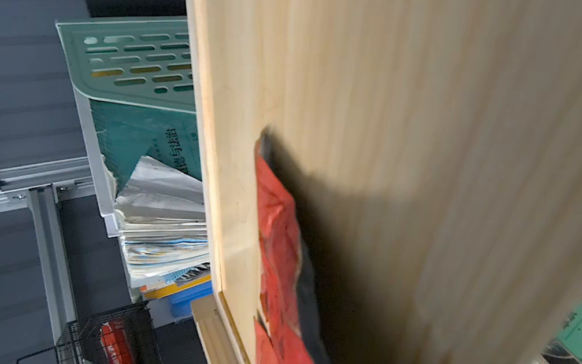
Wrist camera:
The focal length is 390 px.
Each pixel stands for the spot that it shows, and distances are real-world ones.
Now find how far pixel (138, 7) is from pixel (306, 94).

42.9 cm.

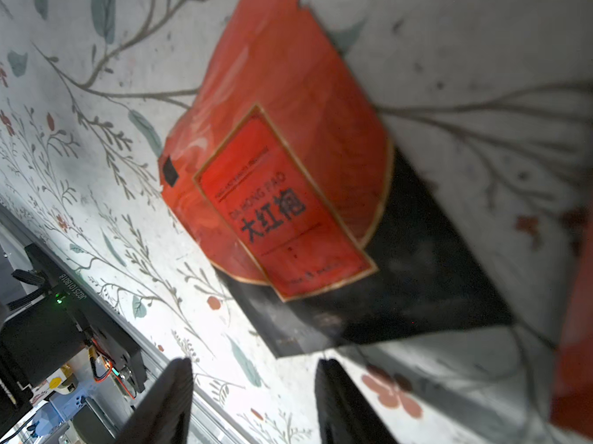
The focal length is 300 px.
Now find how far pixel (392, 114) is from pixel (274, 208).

4.1 cm.

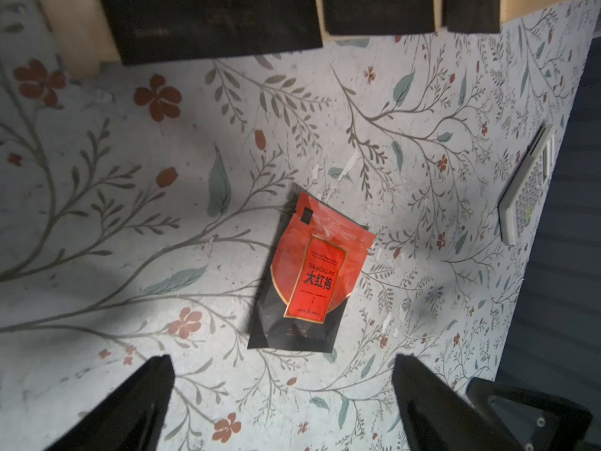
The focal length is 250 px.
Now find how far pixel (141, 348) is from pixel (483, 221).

38.4 cm.

